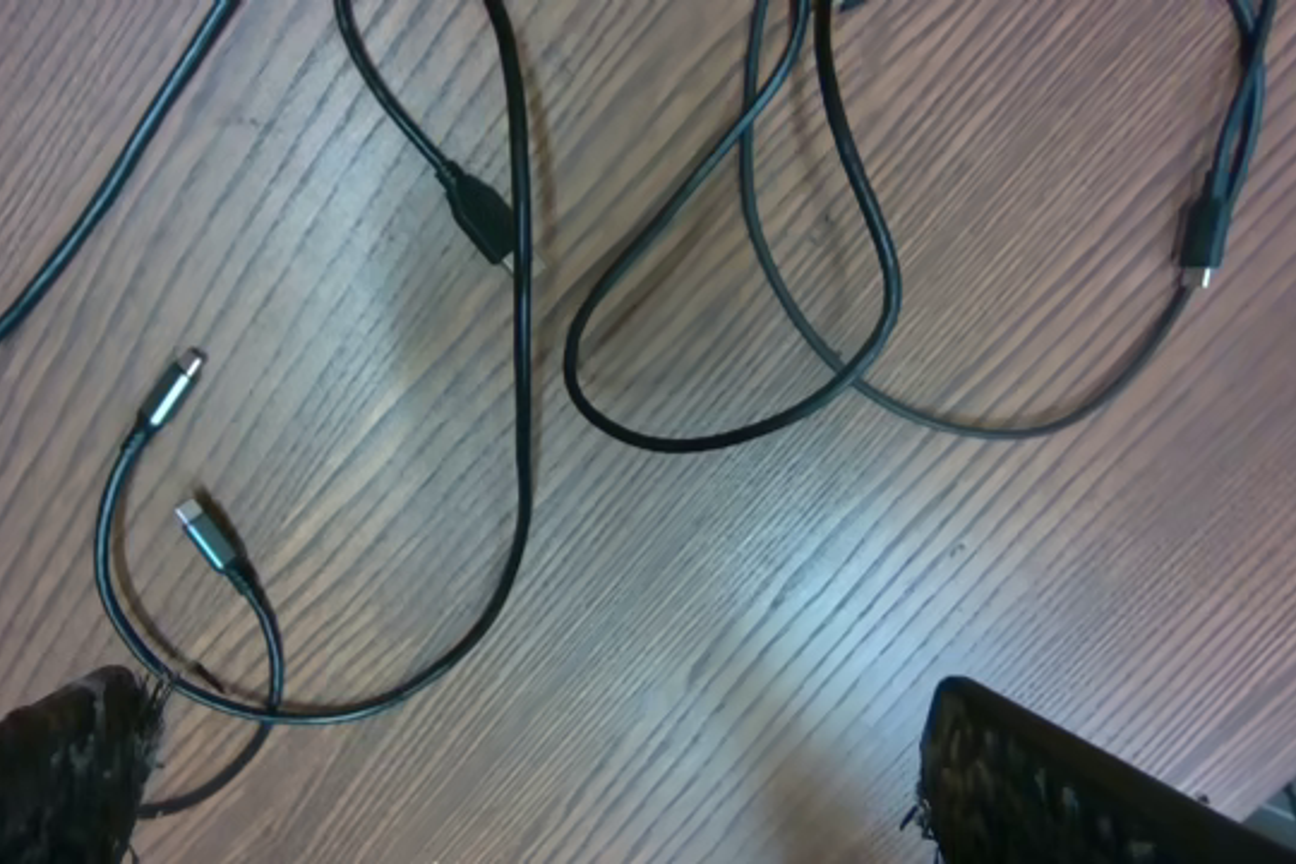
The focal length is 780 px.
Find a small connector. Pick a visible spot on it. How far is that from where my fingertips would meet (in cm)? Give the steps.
Where the fingertips would meet: pixel (548, 714), depth ≈ 9.5 cm
Small connector: pixel (176, 382), depth ≈ 27.3 cm
Forward = object depth - fingertip depth = 27.3 - 9.5 = 17.8 cm
Right of the fingertips ≈ -13.1 cm
Down from the fingertips ≈ -5.1 cm
Total distance = sqrt(forward^2 + right^2 + down^2) = sqrt(17.8^2 + (-13.1)^2 + (-5.1)^2) = 22.7 cm
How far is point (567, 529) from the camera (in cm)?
30.2
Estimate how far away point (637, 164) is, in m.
0.269
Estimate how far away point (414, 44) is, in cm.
25.5
